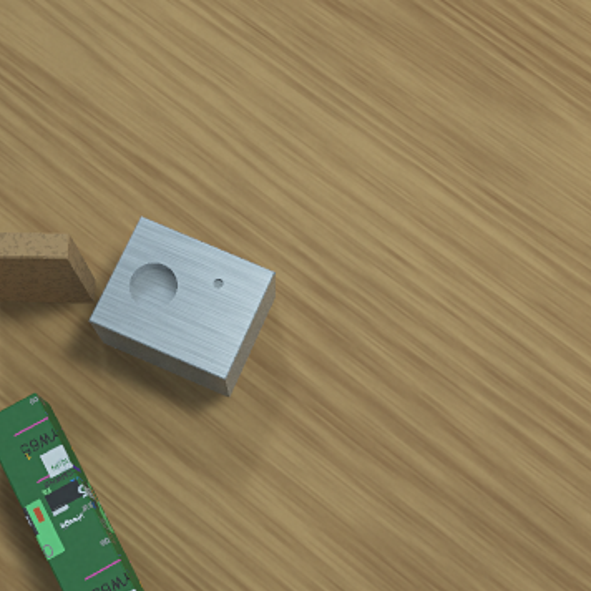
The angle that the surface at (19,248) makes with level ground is 3°.
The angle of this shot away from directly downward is 16°.
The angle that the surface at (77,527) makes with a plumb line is 90°.
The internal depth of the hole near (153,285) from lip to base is 8 millimeters.
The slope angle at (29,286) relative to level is 90°.
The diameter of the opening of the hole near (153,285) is 21 millimeters.
